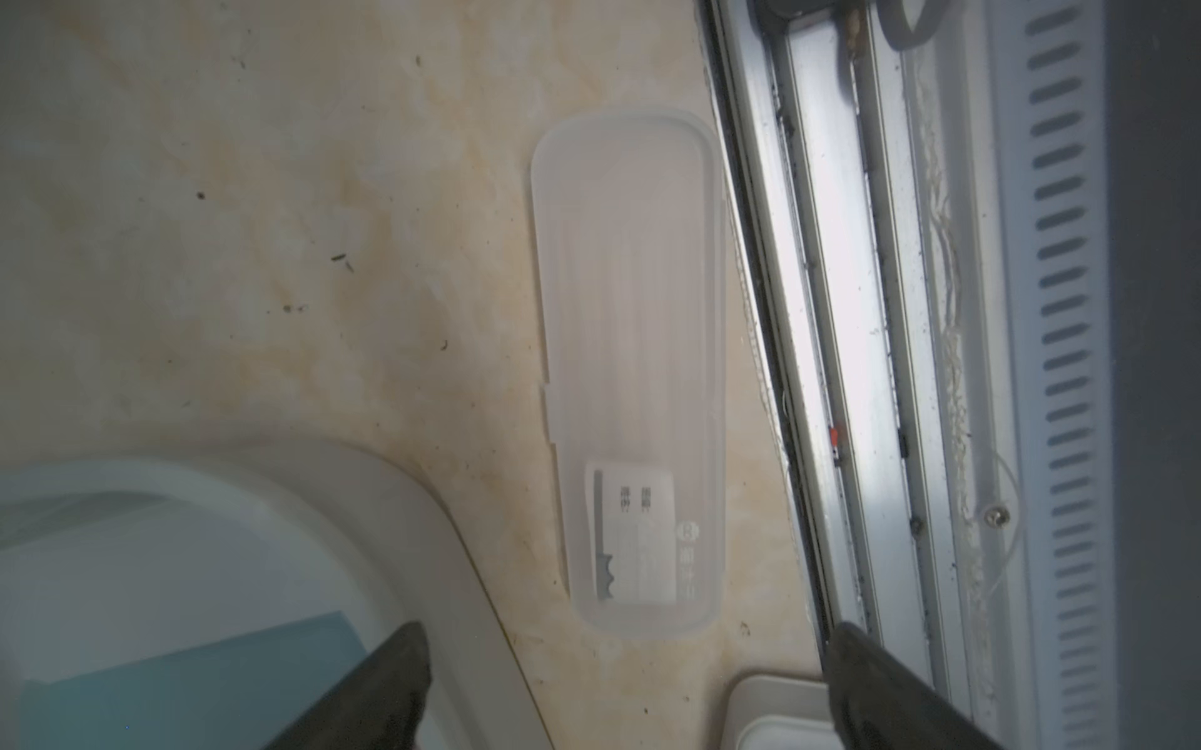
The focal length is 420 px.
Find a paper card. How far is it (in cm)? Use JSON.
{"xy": [634, 532], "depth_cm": 19.3}
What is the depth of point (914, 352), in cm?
18.4
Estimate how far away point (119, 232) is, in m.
0.186
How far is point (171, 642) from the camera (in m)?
0.211
